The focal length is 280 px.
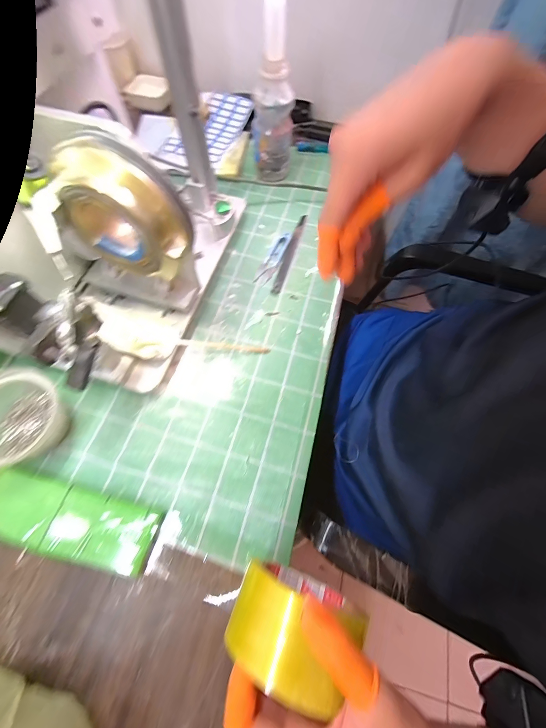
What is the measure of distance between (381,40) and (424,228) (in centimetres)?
32.4

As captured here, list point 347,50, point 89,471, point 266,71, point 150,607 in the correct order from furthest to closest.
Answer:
point 347,50
point 266,71
point 89,471
point 150,607

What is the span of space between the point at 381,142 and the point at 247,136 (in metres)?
0.49

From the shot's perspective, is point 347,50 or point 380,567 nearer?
point 380,567

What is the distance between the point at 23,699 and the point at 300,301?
463 mm

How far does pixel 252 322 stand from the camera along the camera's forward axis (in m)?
0.39

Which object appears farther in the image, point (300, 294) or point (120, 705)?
point (300, 294)

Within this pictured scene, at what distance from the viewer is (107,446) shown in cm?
32.0

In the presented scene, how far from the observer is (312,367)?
360 millimetres

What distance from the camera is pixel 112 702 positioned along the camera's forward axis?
237mm

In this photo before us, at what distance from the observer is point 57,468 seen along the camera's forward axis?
30.5 centimetres

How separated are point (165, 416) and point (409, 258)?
479mm

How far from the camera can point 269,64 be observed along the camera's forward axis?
0.38 metres

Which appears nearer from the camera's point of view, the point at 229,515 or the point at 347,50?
the point at 229,515

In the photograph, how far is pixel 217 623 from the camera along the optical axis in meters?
0.26

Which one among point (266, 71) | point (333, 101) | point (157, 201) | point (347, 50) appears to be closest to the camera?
point (157, 201)

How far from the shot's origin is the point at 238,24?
0.54 meters

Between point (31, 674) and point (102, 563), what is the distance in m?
0.09

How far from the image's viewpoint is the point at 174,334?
35.0cm

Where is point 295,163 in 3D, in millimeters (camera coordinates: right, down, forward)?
(43, -378, 528)

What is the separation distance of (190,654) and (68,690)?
9.9 cm

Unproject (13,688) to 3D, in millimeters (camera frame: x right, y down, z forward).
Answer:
(-206, 258, 222)

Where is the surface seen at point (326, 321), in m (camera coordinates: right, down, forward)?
(0.075, -0.059, 0.390)
